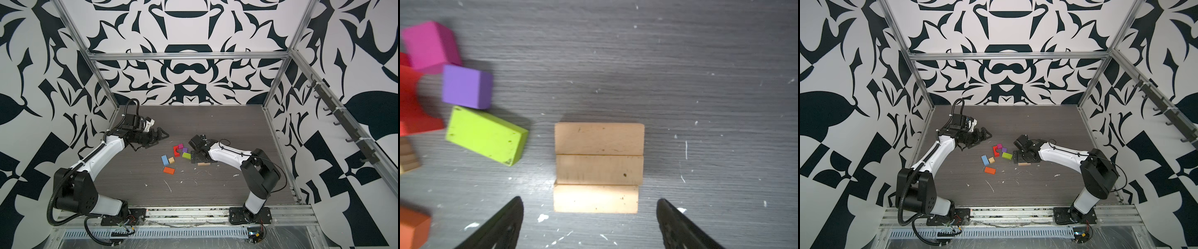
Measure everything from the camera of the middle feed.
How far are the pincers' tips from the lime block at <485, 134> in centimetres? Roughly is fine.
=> around 10 cm
